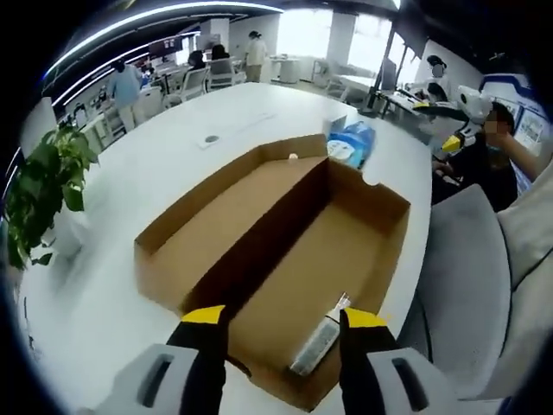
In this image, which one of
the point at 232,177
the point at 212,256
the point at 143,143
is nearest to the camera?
the point at 212,256

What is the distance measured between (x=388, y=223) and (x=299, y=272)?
0.569ft

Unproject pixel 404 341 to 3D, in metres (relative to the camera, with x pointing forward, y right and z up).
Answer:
(0.197, 0.190, -0.185)

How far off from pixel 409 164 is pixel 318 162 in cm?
41.8

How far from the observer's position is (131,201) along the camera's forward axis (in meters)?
0.310

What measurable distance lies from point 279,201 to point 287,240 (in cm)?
8.3

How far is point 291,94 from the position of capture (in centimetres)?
75.5

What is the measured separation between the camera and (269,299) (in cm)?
22.7

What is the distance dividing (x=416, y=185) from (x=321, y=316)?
43.2cm

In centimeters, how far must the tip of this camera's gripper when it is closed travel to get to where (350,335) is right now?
6.0

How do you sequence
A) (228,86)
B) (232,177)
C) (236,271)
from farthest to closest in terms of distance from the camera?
(228,86) → (232,177) → (236,271)

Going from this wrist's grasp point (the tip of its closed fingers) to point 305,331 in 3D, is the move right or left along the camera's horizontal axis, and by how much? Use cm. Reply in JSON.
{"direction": "right", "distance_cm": 2.9}

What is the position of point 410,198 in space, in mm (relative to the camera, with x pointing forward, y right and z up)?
(368, 309, 65)

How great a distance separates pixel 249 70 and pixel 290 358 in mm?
3828

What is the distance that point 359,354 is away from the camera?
6.0 centimetres

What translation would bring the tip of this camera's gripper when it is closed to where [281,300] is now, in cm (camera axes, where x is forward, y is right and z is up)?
(10.3, -0.2, -4.9)

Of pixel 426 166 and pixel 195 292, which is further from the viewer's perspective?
pixel 426 166

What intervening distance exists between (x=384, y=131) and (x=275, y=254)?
26.58 inches

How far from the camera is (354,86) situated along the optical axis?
1.572 metres

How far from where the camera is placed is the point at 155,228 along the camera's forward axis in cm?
23.0

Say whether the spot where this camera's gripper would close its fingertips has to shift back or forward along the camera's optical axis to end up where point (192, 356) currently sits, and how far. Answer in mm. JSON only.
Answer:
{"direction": "back", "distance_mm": 76}

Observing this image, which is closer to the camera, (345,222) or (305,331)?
(305,331)

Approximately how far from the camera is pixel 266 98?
0.692m

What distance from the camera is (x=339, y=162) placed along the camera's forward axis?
0.263 metres

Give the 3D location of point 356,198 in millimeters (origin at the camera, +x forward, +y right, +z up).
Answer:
(289, 120, 45)

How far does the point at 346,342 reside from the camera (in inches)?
2.92

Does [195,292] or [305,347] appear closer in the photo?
[195,292]
